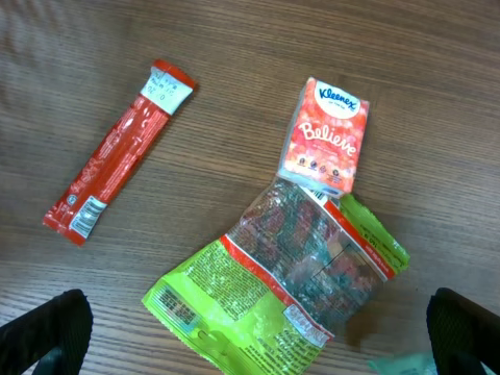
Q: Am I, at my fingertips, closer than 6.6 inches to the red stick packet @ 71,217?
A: nope
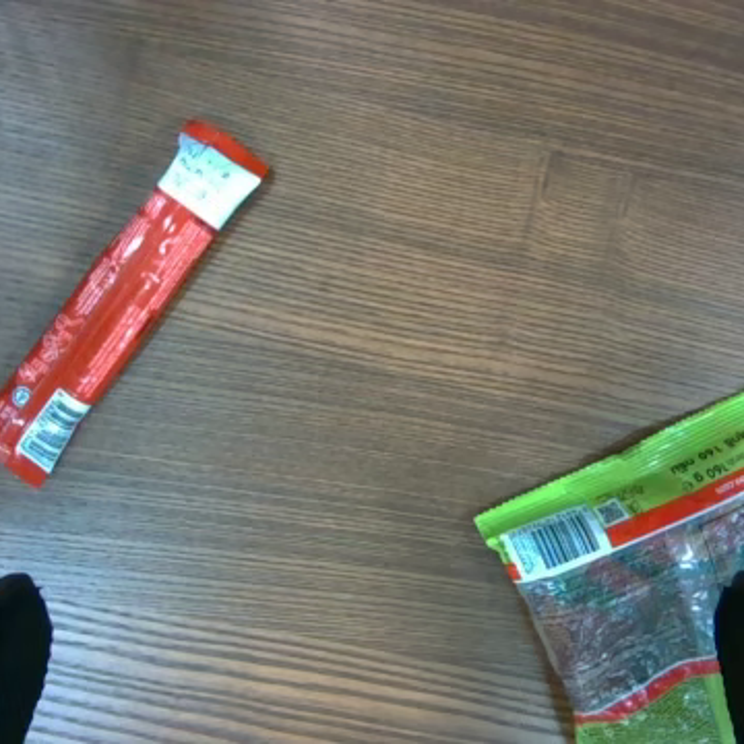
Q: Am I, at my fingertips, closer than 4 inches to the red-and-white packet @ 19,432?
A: nope
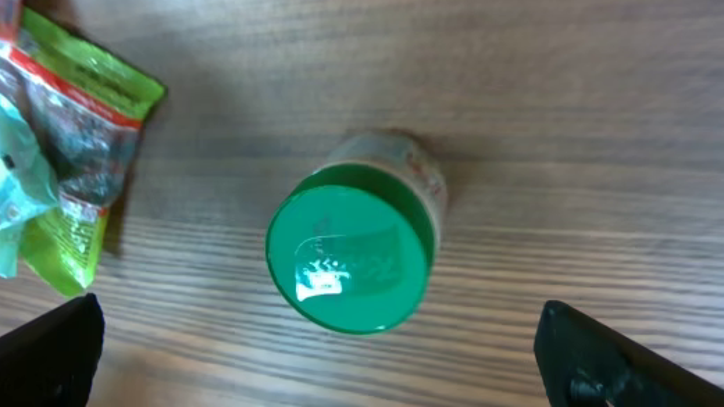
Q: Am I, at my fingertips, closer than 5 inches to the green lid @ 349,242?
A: yep
